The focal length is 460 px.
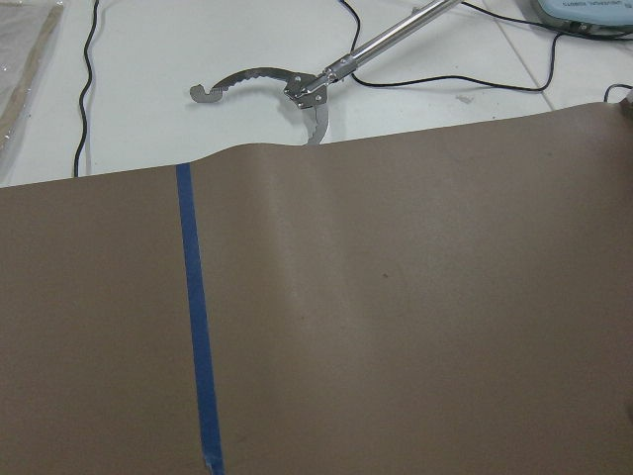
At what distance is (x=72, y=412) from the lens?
252 millimetres

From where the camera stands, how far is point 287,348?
0.900 ft

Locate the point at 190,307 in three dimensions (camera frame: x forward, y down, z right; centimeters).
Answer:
(28.4, 4.1, -7.8)

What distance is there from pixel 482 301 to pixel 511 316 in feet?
0.07

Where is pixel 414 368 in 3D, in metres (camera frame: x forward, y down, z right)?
(0.272, 0.076, 0.058)

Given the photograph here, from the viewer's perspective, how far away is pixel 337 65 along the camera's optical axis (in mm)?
505

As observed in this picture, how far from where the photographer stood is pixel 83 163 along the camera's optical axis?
462mm

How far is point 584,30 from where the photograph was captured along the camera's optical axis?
594mm

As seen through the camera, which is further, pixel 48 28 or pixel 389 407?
pixel 48 28

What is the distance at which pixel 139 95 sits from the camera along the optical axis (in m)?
0.51

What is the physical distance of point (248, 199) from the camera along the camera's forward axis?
323 mm

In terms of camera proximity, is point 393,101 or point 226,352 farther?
point 393,101

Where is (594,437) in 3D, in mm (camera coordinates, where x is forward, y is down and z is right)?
(257, 111, 156)

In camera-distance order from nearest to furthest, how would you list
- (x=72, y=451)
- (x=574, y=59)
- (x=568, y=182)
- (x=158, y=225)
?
(x=72, y=451)
(x=158, y=225)
(x=568, y=182)
(x=574, y=59)

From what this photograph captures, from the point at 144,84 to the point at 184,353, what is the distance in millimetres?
369

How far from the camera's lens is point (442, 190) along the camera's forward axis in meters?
0.34

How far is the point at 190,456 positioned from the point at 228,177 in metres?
0.18

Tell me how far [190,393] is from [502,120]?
1.021 feet

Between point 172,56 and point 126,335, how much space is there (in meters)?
0.39

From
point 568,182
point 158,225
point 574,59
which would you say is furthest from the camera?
point 574,59

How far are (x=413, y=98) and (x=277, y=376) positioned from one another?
385 mm

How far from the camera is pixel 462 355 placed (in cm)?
27.8

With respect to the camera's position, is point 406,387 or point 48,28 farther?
point 48,28
